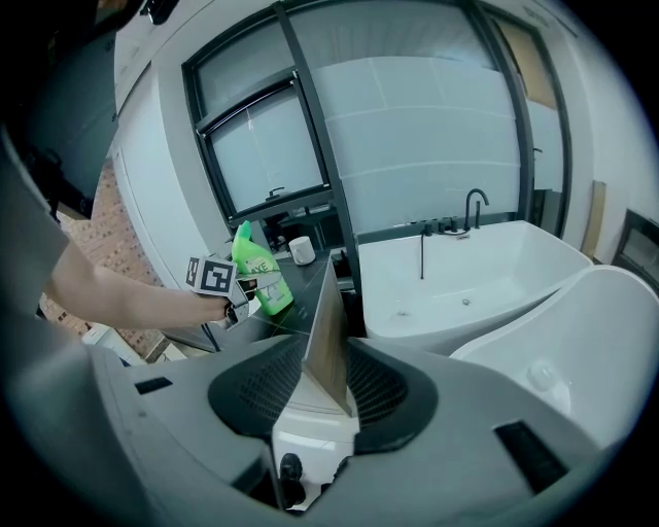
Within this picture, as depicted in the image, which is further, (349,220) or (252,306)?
(349,220)

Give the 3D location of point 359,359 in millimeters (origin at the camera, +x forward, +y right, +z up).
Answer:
(91, 22, -64)

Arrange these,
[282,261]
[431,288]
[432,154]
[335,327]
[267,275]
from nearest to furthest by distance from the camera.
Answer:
[267,275], [335,327], [282,261], [432,154], [431,288]

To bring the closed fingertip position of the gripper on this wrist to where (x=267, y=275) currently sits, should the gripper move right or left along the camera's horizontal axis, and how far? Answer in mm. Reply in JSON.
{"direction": "left", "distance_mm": 126}

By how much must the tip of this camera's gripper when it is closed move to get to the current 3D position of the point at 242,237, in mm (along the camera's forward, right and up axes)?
(209, -176, 107)

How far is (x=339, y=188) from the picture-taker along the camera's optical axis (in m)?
0.929

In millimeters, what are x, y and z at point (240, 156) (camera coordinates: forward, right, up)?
(953, -645, 790)

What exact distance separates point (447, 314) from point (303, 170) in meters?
1.385

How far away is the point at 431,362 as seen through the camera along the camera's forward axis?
0.203 ft

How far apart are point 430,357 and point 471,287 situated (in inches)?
54.38

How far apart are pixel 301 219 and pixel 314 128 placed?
67.7cm

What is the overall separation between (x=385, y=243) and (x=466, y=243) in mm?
587

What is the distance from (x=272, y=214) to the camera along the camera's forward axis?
1.072 metres

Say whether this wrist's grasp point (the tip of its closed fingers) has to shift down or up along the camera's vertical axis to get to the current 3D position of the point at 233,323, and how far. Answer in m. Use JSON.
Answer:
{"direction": "down", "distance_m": 0.079}

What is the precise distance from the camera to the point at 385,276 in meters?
1.038

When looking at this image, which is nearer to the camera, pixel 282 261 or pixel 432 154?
pixel 282 261

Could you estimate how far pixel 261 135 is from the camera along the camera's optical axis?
33.99 inches

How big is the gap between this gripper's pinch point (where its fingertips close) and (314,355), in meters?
0.255

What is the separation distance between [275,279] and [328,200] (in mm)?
778

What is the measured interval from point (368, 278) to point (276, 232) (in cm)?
100.1

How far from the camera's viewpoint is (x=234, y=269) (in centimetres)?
26.6

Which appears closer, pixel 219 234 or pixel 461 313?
pixel 461 313

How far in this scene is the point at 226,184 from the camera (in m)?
1.071

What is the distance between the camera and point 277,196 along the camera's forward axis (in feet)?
3.464

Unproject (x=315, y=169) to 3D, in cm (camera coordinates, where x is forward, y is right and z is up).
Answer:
(94.9, -7.1, 61.9)

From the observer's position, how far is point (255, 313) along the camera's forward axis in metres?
0.412

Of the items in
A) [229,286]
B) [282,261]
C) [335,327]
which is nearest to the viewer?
[229,286]
